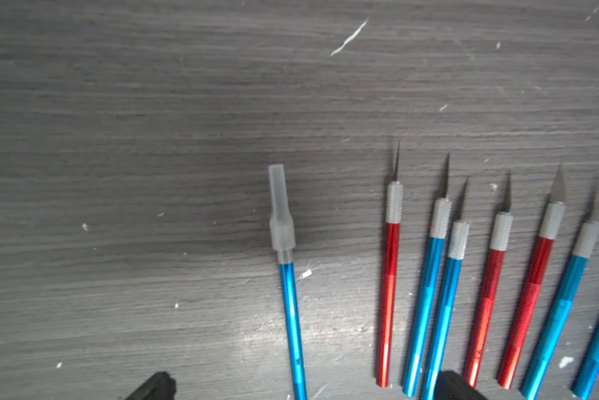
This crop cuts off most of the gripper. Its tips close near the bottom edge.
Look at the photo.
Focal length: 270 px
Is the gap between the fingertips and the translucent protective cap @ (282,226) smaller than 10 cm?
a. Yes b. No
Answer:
a. Yes
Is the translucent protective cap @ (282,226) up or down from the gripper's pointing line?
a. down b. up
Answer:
b. up
